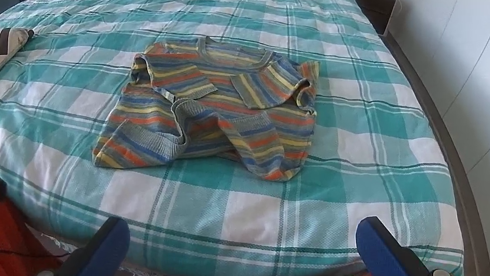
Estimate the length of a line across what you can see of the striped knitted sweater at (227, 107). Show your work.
Real size ≈ 38.3 cm
Edges: (119, 99), (315, 114)
Apparent size = sqrt((315 - 119)^2 + (114 - 99)^2) = 197 px
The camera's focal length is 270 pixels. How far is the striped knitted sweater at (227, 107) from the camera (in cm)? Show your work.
Depth = focal length * real size / apparent size = 270 * 38.3 / 197 = 52.5 cm
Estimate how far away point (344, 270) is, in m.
0.32
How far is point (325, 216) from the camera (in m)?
0.36
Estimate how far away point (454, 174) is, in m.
1.06
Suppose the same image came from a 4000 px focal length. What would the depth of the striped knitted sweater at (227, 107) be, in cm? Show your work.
Depth = focal length * real size / apparent size = 4000 * 38.3 / 197 = 777.7 cm
